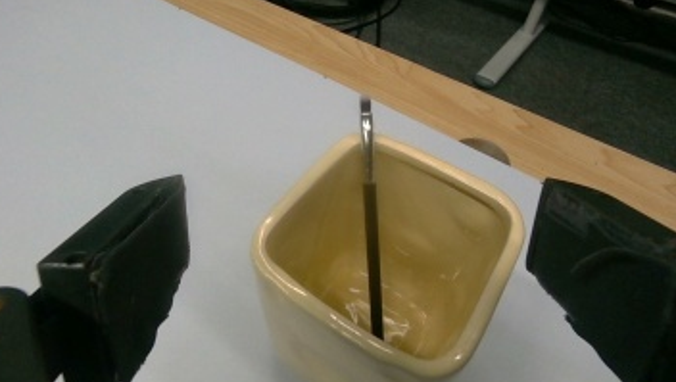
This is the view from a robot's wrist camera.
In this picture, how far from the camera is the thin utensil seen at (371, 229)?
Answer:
It's about 180 mm away.
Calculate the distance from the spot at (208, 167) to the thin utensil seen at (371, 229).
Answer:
Close to 173 mm.
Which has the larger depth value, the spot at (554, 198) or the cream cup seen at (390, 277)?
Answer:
I'd go with the cream cup seen at (390, 277).
